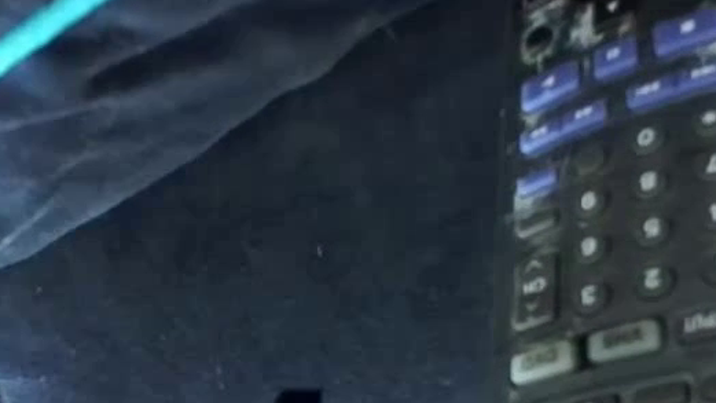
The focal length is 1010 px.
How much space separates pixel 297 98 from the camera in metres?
0.25

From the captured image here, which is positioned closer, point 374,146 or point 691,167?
point 691,167

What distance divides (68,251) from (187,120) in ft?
0.29

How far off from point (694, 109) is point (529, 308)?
0.04m

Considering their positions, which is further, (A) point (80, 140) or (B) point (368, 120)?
(B) point (368, 120)

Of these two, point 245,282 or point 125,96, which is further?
point 245,282

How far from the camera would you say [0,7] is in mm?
139

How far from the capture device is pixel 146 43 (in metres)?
0.16

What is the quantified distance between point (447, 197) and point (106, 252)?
9.2 cm

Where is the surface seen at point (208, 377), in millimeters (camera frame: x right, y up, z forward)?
(-39, -46, 260)

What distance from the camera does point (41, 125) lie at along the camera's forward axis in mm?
172

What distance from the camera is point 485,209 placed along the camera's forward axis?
0.749ft

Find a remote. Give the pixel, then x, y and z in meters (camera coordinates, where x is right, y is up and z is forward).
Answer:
(653, 271), at (0.045, -0.011, 0.152)

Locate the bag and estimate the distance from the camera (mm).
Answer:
(268, 242), 249 mm

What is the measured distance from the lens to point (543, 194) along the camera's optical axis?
17.8cm

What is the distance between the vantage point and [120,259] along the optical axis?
263 mm

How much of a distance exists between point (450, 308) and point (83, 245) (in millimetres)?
99

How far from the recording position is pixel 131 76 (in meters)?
0.17

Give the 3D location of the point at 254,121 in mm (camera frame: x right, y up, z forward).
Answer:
(-25, 19, 256)
